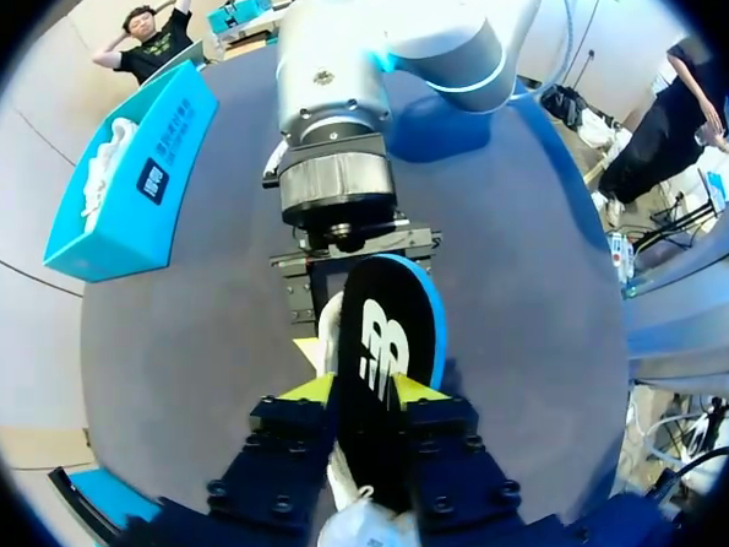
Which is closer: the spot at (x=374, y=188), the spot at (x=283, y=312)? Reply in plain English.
The spot at (x=374, y=188), I think.
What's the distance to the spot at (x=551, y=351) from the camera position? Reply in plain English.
The depth is 0.226 m.
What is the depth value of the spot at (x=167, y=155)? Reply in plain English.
I'd say 0.277 m.
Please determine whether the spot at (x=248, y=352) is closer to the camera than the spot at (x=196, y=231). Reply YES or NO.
YES
